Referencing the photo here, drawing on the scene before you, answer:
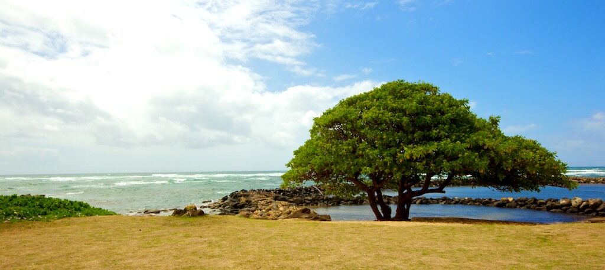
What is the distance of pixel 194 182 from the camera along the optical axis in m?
78.9

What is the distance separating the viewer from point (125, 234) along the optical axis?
11195mm

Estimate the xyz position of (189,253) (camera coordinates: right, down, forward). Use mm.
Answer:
(-2538, 2651, 8531)

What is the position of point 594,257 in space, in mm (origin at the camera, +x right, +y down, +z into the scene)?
(5971, 2517, 7789)

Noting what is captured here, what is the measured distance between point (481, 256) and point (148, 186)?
60405 millimetres

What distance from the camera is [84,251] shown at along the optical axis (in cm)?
876

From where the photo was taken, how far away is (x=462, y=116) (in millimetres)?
17188

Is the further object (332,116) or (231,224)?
(332,116)

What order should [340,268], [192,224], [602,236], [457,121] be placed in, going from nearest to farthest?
[340,268] < [602,236] < [192,224] < [457,121]

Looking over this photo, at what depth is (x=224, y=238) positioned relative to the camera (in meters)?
10.4

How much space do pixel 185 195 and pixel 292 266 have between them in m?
40.3

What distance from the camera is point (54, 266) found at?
7.40 m

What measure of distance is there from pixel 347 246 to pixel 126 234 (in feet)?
21.8

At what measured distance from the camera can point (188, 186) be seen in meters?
63.2

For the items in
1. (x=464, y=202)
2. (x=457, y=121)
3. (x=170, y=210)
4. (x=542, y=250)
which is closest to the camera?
(x=542, y=250)

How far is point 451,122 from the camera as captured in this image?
56.4ft

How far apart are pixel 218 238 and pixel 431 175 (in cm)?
1021

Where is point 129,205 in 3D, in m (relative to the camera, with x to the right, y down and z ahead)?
(-15.13, 6.14, 33.19)

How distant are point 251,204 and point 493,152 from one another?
21.2 m

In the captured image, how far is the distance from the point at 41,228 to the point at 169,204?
21.5 metres

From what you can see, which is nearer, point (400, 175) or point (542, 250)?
point (542, 250)

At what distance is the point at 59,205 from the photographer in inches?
679

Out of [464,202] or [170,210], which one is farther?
[464,202]
